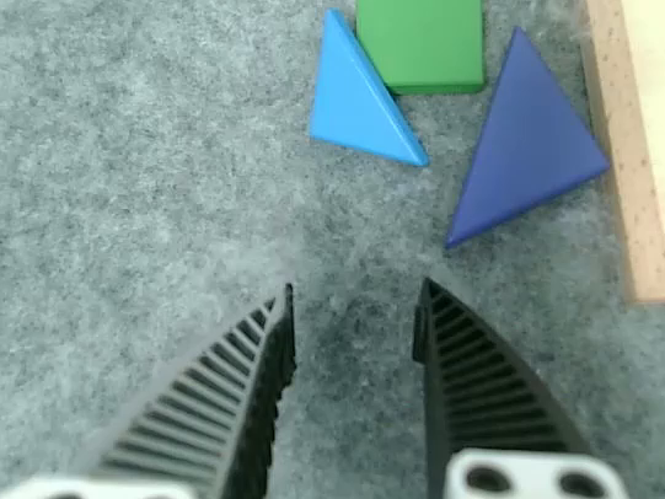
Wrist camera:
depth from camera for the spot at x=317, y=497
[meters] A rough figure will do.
0.14
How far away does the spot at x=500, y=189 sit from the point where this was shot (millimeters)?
145
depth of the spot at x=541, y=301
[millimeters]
146
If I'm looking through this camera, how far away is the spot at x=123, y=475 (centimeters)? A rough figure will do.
8
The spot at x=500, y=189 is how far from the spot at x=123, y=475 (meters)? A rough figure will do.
0.11
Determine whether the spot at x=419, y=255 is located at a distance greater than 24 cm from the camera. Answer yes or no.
no
